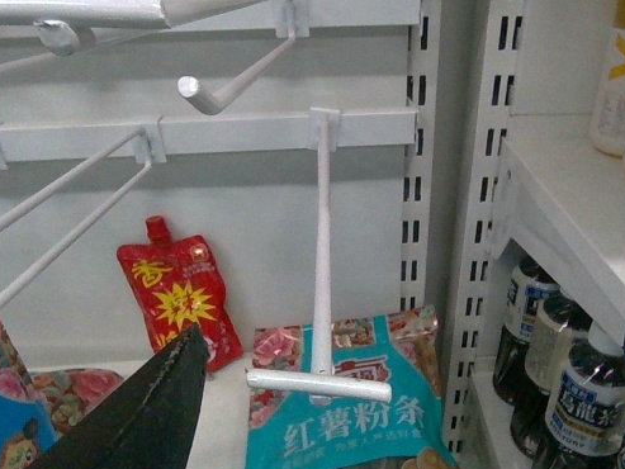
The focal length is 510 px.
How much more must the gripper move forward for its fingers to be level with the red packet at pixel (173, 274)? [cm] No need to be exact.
About 34 centimetres.
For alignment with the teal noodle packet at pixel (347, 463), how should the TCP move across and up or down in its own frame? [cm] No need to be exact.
2 centimetres to the left / 29 centimetres down.
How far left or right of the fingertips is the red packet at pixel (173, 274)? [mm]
196 millimetres to the left.
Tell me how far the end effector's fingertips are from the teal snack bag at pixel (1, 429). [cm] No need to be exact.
About 34 centimetres.
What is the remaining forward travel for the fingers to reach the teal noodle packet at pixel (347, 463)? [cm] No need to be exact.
About 18 centimetres.
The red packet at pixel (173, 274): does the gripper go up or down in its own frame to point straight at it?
Down.
